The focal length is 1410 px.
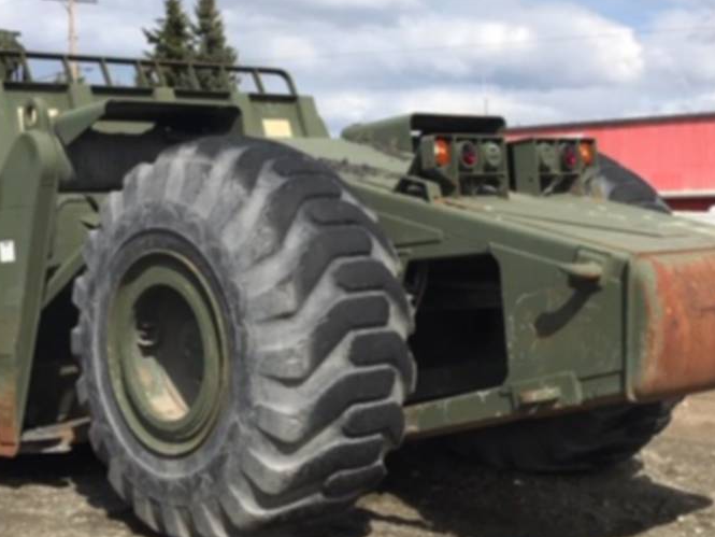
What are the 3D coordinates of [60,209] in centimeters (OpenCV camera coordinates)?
(-135, -27, 637)

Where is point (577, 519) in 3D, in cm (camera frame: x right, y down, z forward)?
(96, 110, 620)

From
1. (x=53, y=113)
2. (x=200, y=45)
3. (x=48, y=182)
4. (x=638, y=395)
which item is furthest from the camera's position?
(x=200, y=45)

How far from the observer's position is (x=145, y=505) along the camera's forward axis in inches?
219

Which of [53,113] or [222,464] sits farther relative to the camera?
[53,113]

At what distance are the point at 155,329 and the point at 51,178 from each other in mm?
914

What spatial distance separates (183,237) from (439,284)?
4.12ft

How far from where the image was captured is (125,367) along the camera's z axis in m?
5.69

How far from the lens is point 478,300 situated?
19.9ft

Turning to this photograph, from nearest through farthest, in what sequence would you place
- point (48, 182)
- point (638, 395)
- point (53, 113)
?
1. point (638, 395)
2. point (48, 182)
3. point (53, 113)

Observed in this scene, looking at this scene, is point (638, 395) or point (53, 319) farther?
point (53, 319)

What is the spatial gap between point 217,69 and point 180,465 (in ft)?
11.3

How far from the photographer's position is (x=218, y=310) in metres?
5.20

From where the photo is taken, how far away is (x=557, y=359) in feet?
16.1

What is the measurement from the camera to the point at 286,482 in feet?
16.2

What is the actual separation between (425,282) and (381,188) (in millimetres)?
427

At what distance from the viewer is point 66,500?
21.5 feet

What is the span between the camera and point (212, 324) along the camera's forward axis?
526 cm

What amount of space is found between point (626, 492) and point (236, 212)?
8.66ft

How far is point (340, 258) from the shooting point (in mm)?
4922

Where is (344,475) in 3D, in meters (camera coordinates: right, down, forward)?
(-0.05, 0.73, 4.98)

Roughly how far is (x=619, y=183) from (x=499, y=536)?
2014mm

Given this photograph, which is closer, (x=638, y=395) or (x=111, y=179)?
(x=638, y=395)
